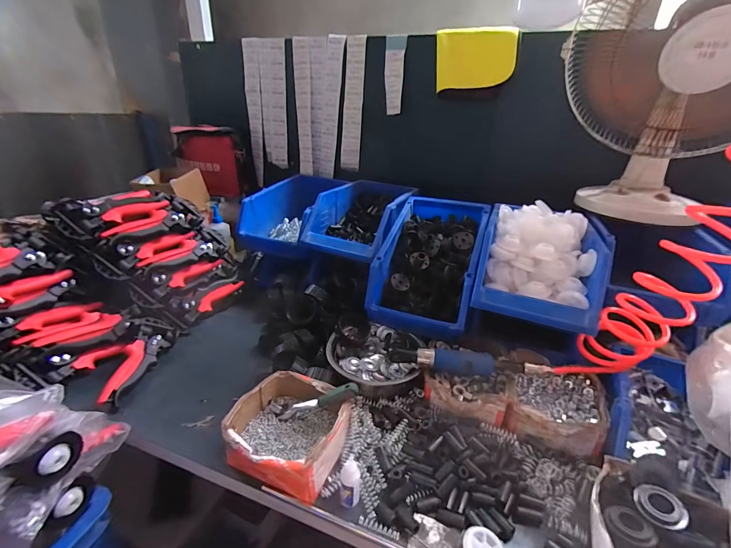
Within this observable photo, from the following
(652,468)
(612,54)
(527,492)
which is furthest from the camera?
(612,54)

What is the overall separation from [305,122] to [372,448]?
3.341ft

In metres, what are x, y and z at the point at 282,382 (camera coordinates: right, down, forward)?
(-0.140, 0.183, 0.579)

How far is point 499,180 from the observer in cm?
110.5

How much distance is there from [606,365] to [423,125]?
0.80 m

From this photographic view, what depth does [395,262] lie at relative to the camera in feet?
2.56

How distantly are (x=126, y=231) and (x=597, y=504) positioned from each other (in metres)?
0.94

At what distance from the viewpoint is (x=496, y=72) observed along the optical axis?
2.885 ft

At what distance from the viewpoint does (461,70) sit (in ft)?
3.00

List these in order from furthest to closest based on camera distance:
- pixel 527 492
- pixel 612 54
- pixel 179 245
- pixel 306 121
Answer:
1. pixel 306 121
2. pixel 179 245
3. pixel 612 54
4. pixel 527 492

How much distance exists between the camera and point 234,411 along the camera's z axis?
0.50m

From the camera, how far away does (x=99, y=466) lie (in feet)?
1.74

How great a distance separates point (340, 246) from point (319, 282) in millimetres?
129

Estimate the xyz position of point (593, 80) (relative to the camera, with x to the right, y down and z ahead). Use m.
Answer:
(0.454, -0.386, 0.684)

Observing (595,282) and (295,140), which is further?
(295,140)

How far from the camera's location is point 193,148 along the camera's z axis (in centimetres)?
116.9

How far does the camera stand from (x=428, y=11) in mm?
1626

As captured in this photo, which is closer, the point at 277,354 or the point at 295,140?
the point at 277,354

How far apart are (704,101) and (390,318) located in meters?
0.77

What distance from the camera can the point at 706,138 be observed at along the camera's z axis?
717 millimetres

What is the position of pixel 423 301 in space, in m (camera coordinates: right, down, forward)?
(0.121, 0.056, 0.710)

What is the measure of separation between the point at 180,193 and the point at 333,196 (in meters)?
0.52

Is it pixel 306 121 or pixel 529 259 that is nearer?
pixel 529 259
